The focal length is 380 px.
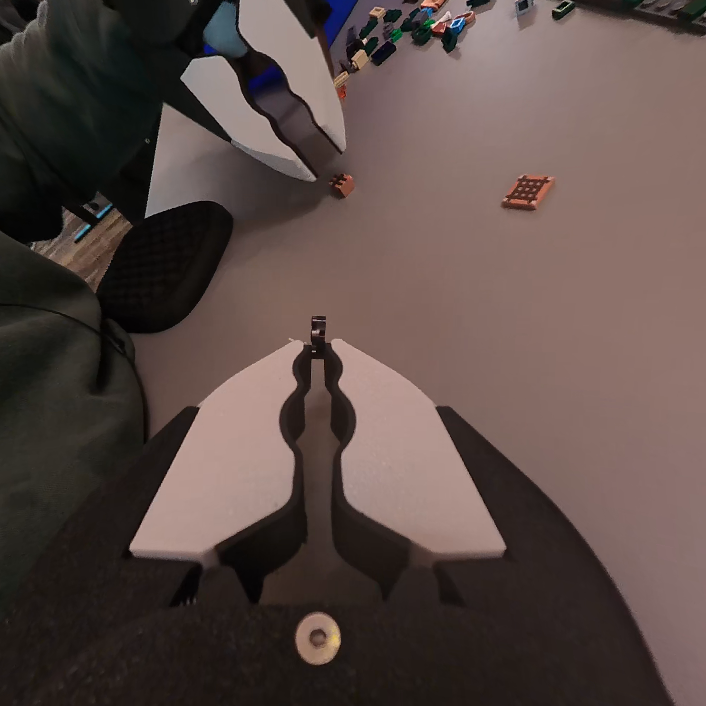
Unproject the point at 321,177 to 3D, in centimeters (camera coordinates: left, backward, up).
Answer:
(2.6, -28.5, 12.8)

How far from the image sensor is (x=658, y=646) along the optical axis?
10.4 cm

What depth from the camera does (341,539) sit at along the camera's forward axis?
0.073 meters

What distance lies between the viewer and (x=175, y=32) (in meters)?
0.204

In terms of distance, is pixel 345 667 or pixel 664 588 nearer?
pixel 345 667

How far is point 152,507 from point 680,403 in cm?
14.8

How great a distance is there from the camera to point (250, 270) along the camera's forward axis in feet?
0.909

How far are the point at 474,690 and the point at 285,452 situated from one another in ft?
0.162

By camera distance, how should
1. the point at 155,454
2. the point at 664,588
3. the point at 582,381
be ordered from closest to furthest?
the point at 155,454 → the point at 664,588 → the point at 582,381

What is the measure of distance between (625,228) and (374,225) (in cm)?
12.0

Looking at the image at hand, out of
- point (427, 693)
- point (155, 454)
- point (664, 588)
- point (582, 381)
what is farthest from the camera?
point (582, 381)

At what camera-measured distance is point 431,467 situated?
80 millimetres

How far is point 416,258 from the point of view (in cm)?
20.4

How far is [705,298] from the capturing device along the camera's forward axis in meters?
0.136

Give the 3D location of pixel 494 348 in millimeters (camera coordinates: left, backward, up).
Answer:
(-56, -162, 1)

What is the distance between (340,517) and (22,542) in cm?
19.2

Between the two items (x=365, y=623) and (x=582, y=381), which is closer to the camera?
(x=365, y=623)

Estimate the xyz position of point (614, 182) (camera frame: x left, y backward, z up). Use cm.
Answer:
(-10.4, -17.0, 6.9)

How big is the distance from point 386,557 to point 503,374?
0.105 metres

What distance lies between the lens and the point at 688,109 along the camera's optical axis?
0.556 feet

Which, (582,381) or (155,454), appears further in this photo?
(582,381)

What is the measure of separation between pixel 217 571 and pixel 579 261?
167 mm

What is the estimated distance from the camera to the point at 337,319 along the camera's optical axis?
0.212 metres
